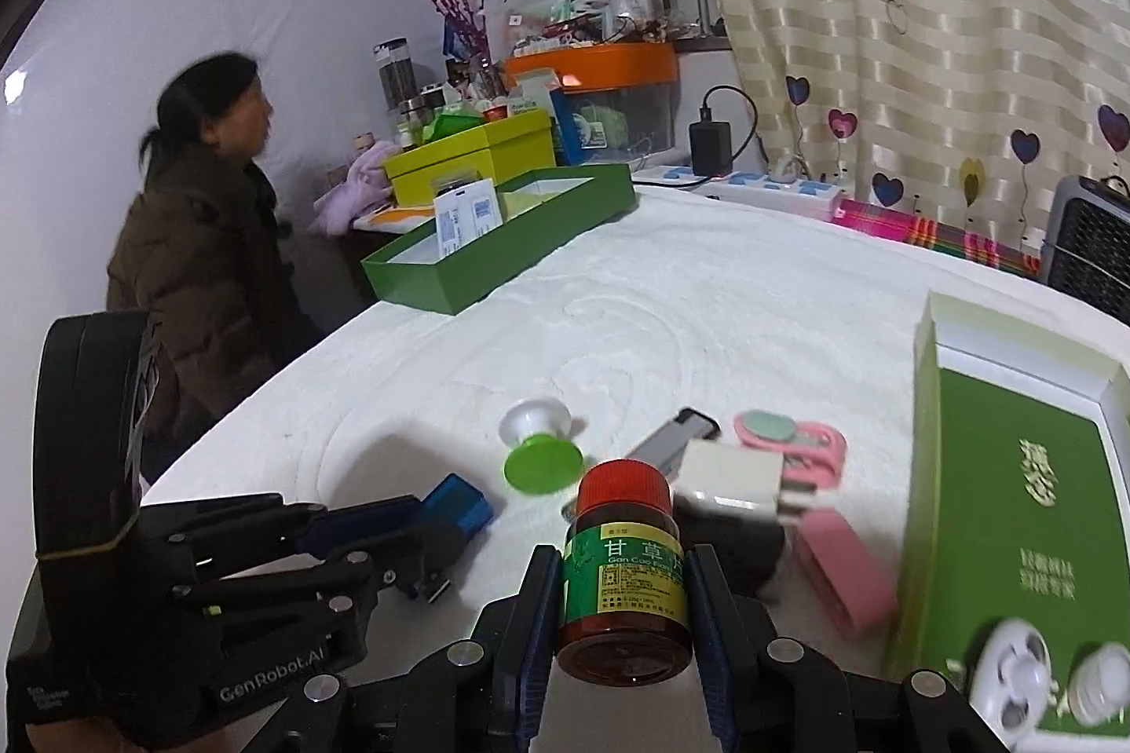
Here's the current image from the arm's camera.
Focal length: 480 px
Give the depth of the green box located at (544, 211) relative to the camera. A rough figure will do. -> 0.36m
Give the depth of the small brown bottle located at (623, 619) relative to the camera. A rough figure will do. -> 0.09m
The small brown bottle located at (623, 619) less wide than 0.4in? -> no
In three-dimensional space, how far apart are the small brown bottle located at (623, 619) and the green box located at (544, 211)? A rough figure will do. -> 0.35m
